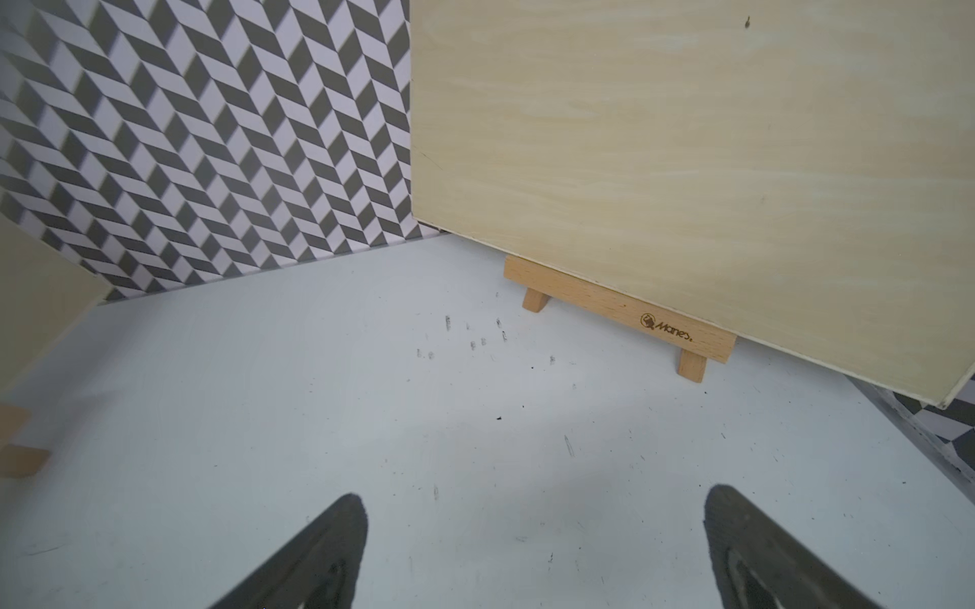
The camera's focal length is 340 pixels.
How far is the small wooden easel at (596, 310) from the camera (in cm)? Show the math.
Real size ≈ 19.0 cm
Opposite edges: (503, 273), (725, 362)
Size in pixels = √((725 - 503)² + (362 - 273)²) = 239 px
Distance from the camera = focal length × real size / size in pixels = 340 × 19.0 / 239 = 27.0 cm
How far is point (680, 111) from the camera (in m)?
0.215
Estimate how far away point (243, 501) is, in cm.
23.2
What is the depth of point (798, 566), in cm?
6.3
